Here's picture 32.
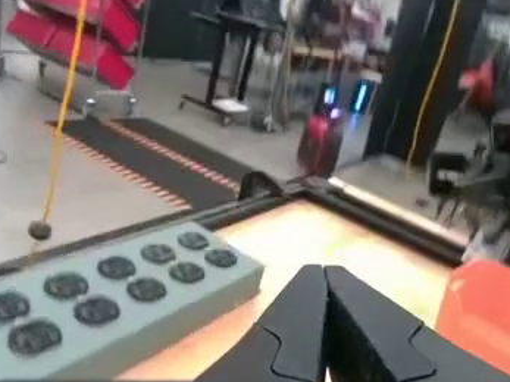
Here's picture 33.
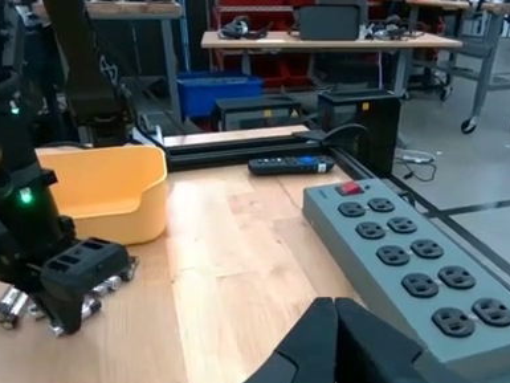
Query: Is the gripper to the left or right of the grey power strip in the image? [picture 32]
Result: Right.
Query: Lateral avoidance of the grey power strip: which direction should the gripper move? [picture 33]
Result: Left.
